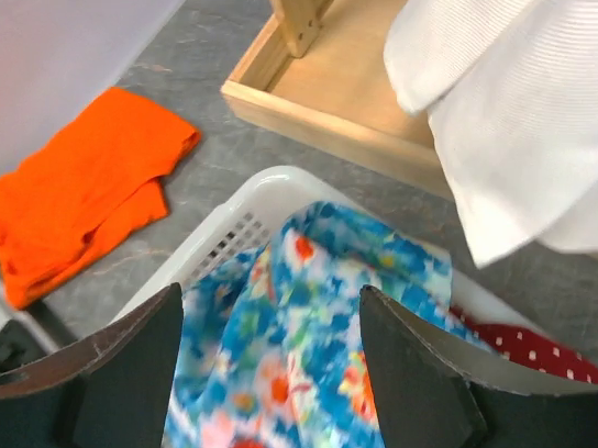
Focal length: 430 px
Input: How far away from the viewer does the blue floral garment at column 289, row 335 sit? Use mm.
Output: Roughly 237 millimeters from the viewpoint.
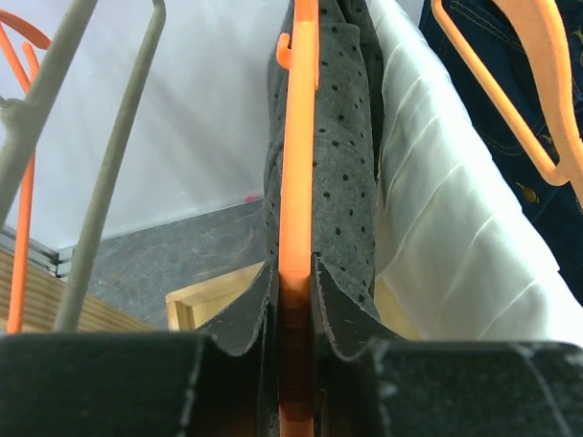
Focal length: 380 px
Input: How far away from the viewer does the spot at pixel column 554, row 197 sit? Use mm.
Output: Roughly 363 millimeters from the viewpoint.
